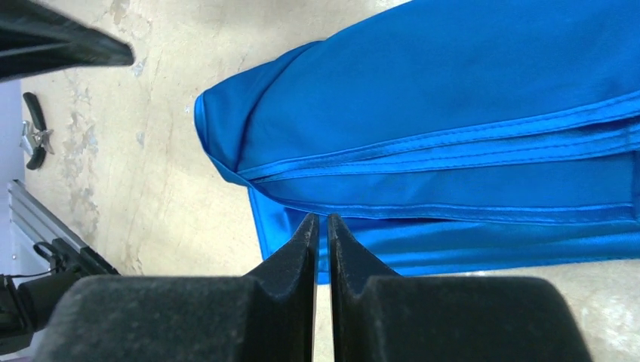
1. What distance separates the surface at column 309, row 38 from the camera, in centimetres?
roughly 21.6 cm
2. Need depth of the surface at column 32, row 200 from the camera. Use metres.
roughly 0.536 m
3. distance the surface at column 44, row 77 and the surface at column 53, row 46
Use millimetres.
roughly 406 mm
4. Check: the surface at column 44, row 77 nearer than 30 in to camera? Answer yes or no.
yes
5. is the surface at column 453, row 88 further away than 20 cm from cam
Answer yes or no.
no
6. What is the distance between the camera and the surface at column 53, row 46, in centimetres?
roughly 15.1 cm
